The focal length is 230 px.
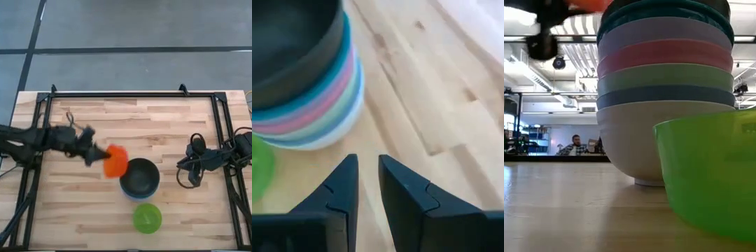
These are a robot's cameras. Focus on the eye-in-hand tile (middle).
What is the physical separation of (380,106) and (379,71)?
0.197 ft

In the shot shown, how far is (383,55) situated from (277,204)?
26.3 cm

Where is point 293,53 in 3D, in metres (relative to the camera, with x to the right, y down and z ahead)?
(-0.090, -0.078, 0.236)

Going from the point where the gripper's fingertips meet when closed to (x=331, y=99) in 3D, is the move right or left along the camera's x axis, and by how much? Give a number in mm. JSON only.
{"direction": "left", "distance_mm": 38}

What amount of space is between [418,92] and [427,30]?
0.368 feet

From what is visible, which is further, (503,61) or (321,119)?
(503,61)

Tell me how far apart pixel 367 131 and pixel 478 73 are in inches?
6.61

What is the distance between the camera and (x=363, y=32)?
38.4 centimetres

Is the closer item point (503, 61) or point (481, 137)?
point (481, 137)

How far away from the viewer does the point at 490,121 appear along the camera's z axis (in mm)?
294

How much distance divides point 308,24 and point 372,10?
0.695 ft

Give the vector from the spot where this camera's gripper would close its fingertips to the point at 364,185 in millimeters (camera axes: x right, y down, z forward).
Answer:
(-15, 55, 172)

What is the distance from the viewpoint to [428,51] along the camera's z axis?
349 mm

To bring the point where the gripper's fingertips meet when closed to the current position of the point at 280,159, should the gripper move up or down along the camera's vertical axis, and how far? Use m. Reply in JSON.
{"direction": "down", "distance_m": 0.029}

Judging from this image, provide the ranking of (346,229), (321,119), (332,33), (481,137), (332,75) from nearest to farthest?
1. (346,229)
2. (332,33)
3. (332,75)
4. (321,119)
5. (481,137)

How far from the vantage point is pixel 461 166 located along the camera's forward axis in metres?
0.277

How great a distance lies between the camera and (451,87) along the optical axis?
1.048 feet

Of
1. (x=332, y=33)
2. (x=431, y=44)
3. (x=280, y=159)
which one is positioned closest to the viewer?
(x=332, y=33)

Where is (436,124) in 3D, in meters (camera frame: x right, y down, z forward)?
(0.073, -0.002, 0.302)

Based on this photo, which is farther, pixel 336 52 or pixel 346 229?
pixel 336 52

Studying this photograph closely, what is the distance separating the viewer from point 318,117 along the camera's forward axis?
200mm

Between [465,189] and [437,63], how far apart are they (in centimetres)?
17.6

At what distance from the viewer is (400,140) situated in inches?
11.78

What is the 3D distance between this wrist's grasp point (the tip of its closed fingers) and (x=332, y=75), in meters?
0.097

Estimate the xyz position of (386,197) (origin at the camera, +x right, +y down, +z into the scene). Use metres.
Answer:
(0.003, 0.030, 0.097)

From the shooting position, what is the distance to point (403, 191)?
3.02 inches

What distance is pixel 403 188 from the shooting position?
76mm
